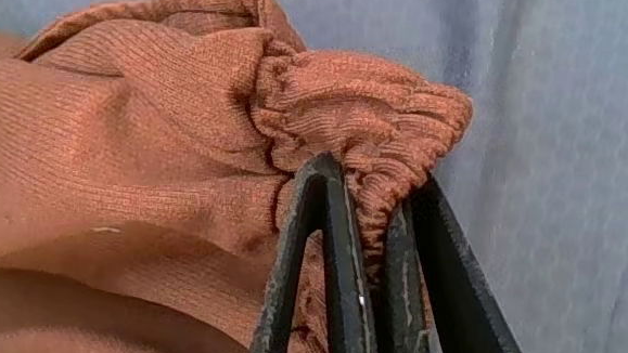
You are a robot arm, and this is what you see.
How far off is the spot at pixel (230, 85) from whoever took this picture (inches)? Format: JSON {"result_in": 5.9}
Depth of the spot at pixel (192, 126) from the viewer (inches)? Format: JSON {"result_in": 6.2}
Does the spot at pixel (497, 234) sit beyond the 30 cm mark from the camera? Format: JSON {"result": false}
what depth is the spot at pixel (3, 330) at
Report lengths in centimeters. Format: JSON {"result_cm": 20.5}
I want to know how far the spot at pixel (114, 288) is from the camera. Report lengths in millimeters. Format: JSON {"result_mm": 193}
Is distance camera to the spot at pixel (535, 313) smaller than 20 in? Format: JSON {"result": true}
